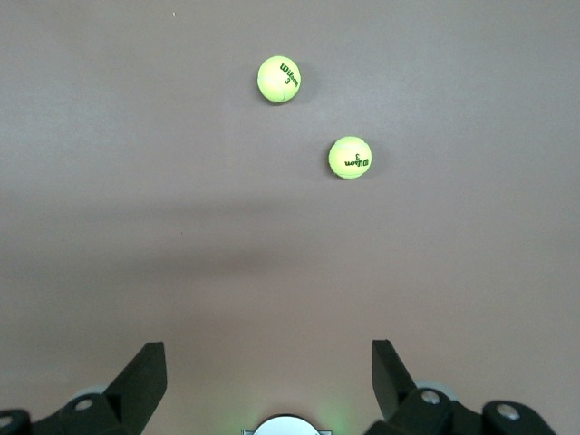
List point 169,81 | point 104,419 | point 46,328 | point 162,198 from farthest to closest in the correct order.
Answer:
point 46,328 → point 162,198 → point 169,81 → point 104,419

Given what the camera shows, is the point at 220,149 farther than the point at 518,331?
No

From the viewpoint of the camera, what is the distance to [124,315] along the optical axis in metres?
0.68

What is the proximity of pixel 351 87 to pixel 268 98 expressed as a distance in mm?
141

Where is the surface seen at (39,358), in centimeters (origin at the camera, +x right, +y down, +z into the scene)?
(-51.0, 28.2, 70.1)

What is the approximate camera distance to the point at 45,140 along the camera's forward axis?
611 millimetres

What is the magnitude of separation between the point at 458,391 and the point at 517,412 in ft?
2.38

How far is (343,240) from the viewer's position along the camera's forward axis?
2.096 feet

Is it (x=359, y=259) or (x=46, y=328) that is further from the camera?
(x=46, y=328)

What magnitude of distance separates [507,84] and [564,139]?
13.8cm

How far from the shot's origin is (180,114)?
1.963 ft

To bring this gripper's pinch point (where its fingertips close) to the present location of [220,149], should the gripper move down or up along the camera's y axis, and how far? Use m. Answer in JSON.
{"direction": "up", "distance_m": 0.180}

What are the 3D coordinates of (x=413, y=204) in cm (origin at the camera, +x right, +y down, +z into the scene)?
(21.6, -2.6, 62.3)

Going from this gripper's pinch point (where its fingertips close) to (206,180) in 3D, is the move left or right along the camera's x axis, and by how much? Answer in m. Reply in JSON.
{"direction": "left", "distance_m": 0.141}

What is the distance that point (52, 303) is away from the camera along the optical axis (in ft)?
2.22

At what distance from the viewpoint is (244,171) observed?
61.7cm

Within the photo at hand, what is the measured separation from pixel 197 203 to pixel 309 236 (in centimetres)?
21.1

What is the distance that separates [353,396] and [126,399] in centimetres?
68.5

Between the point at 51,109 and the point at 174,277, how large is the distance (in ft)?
1.19

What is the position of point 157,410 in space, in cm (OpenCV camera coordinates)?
(-28.0, 39.7, 72.1)

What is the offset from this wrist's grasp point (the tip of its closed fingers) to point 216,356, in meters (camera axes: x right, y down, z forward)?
(-0.140, 0.213, 0.529)

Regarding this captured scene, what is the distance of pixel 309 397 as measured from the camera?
0.71 m

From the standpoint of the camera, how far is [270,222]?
0.64 metres

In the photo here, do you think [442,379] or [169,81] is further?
[442,379]

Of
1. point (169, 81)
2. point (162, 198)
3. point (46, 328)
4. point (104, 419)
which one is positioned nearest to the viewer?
point (104, 419)

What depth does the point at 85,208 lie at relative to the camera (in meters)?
0.64

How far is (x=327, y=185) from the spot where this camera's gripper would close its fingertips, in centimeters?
47.7
